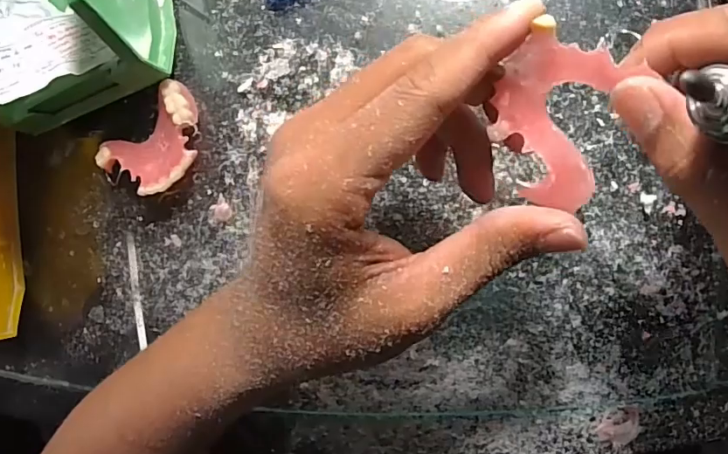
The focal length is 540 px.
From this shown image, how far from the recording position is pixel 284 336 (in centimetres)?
16.3

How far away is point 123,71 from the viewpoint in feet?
0.739

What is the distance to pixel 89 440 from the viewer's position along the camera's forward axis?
215 millimetres

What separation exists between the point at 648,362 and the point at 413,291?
154 millimetres

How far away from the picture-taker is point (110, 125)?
0.883ft

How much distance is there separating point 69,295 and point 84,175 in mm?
72

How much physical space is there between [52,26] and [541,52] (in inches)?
9.64

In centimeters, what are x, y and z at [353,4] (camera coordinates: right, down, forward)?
(-0.7, -10.7, 24.3)

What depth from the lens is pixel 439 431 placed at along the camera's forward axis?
25.5 centimetres

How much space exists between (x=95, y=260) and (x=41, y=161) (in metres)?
0.071

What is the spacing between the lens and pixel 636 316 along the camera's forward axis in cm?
23.2

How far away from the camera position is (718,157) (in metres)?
0.115

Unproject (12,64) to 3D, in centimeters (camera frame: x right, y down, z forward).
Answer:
(-17.0, -7.4, 20.7)

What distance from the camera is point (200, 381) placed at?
19.1 centimetres

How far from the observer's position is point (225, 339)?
18.4cm

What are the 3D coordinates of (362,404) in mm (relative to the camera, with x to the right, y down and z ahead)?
(-2, 89, 258)
